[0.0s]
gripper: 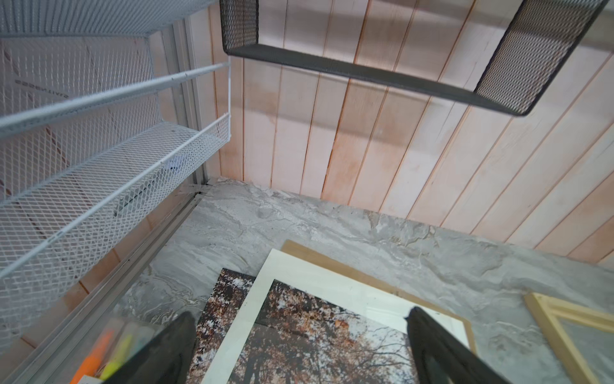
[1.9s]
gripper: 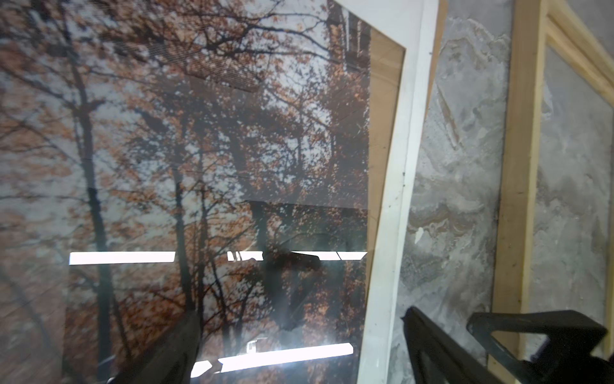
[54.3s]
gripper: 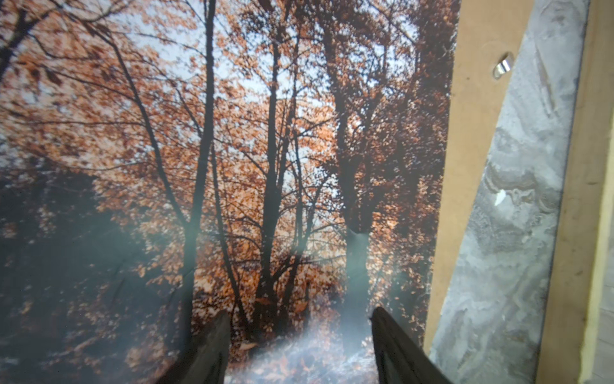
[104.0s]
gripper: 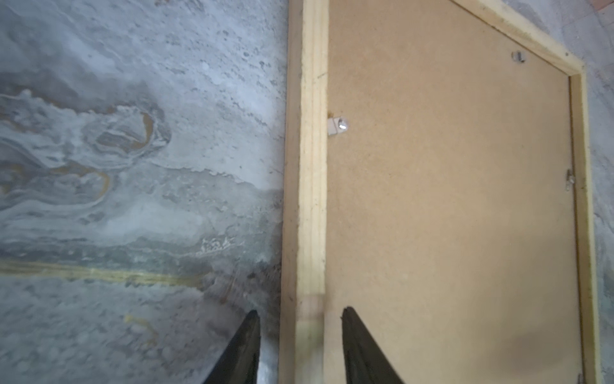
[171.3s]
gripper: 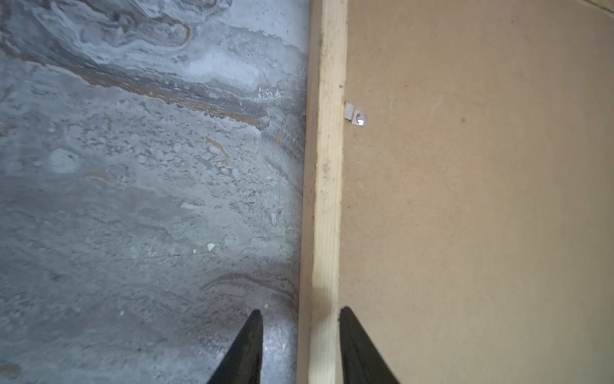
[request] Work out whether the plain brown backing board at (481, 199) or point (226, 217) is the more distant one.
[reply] the plain brown backing board at (481, 199)
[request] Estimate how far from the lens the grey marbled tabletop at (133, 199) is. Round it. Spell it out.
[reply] ten centimetres
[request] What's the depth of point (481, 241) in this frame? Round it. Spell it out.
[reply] fourteen centimetres
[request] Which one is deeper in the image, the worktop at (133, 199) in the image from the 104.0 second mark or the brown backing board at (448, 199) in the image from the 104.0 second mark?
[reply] the brown backing board
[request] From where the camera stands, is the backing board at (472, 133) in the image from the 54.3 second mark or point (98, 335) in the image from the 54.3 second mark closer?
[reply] point (98, 335) in the image from the 54.3 second mark
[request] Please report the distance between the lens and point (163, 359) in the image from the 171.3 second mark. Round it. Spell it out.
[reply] ten centimetres
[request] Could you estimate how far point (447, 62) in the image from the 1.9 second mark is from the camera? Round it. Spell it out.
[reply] seventeen centimetres
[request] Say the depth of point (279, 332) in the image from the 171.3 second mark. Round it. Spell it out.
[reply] twelve centimetres
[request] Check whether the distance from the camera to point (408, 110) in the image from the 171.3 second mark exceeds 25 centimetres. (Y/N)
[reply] N
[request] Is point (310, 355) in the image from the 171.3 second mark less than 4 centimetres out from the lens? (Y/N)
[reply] N
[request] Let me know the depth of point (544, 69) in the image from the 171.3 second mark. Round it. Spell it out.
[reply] sixteen centimetres
